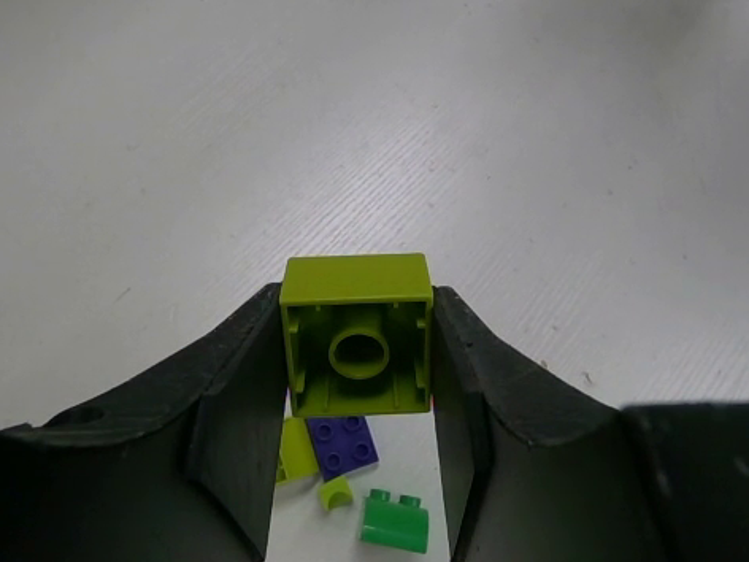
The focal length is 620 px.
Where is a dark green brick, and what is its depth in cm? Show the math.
Location: (394, 523)
Edges: (364, 514), (428, 527)
Apparent size = sqrt((428 - 364)^2 + (527 - 514)^2) = 65 px
True size: about 3.1 cm
Distance from the camera = focal length * true size / apparent size = 620 * 3.1 / 65 = 29.6 cm
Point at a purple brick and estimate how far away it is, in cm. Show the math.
Location: (343, 442)
Edges: (313, 450), (370, 434)
Apparent size = sqrt((370 - 313)^2 + (450 - 434)^2) = 59 px
True size: about 3.1 cm
Distance from the camera = focal length * true size / apparent size = 620 * 3.1 / 59 = 32.6 cm
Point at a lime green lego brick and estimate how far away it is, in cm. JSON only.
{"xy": [357, 338], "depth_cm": 14.2}
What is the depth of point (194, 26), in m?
0.442
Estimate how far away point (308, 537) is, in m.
0.324
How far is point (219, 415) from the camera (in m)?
0.082
